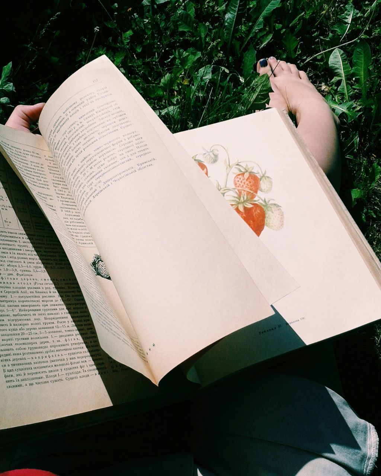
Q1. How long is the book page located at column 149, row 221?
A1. About 25.0 centimeters.

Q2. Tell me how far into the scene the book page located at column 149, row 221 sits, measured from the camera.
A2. Approximately 43.8 centimeters.

